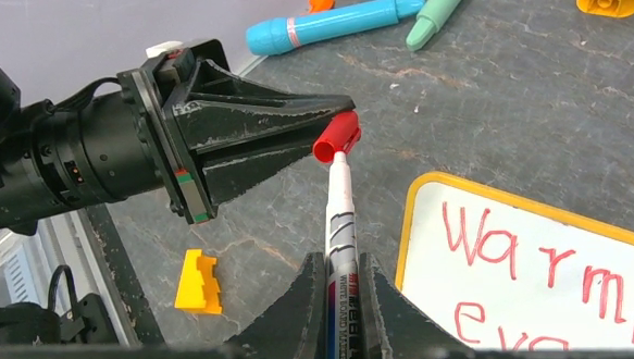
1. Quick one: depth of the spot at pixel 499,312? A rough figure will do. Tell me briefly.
28 centimeters or so.
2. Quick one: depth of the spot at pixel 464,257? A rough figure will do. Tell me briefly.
29 centimeters or so.
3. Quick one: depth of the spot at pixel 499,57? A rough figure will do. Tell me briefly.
51 centimeters or so.
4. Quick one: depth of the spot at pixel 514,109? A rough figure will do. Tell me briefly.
48 centimeters or so.
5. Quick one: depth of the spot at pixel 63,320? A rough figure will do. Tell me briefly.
57 centimeters or so.
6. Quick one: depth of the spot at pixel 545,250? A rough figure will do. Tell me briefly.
25 centimeters or so.
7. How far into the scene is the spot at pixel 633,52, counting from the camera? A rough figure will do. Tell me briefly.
The camera is 45 centimeters from the spot at pixel 633,52.
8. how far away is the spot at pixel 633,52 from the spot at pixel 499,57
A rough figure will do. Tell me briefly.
About 13 centimeters, straight-line.
